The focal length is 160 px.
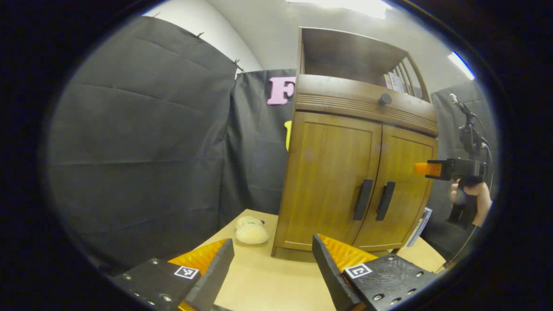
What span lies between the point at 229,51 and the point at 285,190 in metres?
1.78

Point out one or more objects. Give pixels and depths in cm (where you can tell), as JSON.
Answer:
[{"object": "wooden shoe cabinet", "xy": [330, 144], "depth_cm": 46.3}, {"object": "table", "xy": [268, 282]}]

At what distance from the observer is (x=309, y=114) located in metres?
0.47

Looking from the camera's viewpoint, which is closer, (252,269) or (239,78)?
(252,269)

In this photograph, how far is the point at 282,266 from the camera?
1.505 feet

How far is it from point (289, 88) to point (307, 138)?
1056 mm

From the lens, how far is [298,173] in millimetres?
479

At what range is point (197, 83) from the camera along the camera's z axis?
99.8 centimetres

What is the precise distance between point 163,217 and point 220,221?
2.262ft

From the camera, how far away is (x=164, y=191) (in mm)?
800

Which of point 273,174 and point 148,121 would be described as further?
point 273,174

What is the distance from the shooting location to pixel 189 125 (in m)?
1.00

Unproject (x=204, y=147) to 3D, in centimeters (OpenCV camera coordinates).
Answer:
(-59.3, -7.8, 115.1)

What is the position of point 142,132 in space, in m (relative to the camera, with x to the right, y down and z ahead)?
(-0.794, -0.167, 0.637)

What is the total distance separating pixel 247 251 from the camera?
0.53 metres

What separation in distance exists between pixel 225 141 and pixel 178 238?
3.467 feet

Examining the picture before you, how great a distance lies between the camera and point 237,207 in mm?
1323
